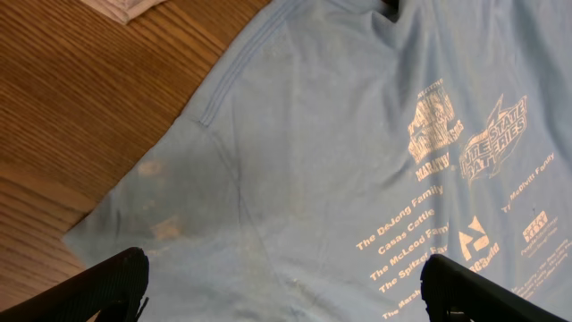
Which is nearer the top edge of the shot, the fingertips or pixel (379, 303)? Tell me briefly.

The fingertips are closer to the top edge than pixel (379, 303).

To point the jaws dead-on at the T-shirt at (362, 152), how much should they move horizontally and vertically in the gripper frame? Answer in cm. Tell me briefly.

Shift 7.3 cm to the right and 4.3 cm down.

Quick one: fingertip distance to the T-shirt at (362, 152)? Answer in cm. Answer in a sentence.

The gap from the gripper tips to the T-shirt at (362, 152) is around 20.4 cm.

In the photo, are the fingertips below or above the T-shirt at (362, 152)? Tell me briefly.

In the photo, the fingertips are below the T-shirt at (362, 152).

